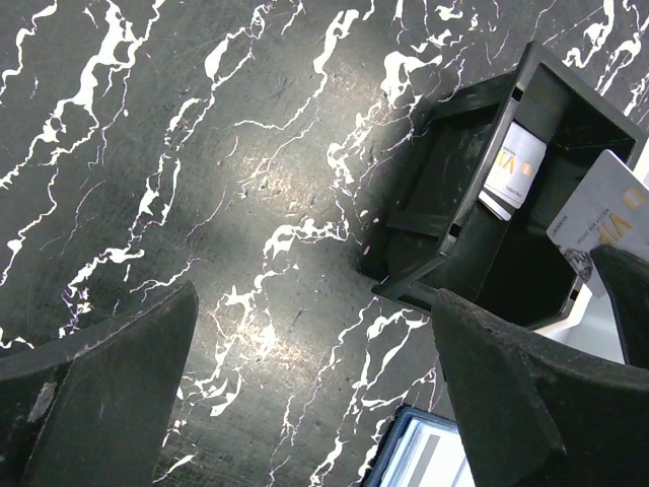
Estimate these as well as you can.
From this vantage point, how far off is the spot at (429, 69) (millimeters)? 301 millimeters
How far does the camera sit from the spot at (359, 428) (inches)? 12.9 inches
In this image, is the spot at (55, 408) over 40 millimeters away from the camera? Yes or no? yes
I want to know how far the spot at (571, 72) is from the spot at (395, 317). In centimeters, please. 20.6 centimeters
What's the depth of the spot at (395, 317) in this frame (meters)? 0.322 meters
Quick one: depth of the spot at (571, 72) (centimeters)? 24.6 centimeters
